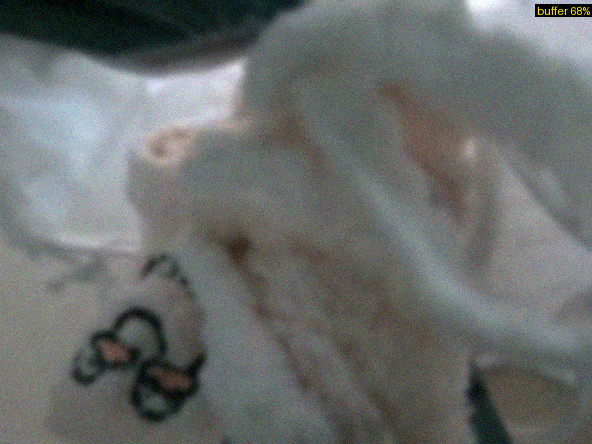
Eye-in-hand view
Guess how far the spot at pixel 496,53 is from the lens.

Approx. 0.061 m

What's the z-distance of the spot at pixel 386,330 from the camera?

Approx. 0.065 m

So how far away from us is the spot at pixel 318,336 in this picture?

Approx. 0.064 m

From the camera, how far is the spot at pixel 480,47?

Approx. 0.062 m

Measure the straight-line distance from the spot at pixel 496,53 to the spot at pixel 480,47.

Approx. 0.003 m

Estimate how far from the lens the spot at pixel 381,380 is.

Approx. 0.063 m

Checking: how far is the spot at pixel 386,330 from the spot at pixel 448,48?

Approx. 0.050 m

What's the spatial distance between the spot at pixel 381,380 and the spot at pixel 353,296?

Approx. 0.015 m

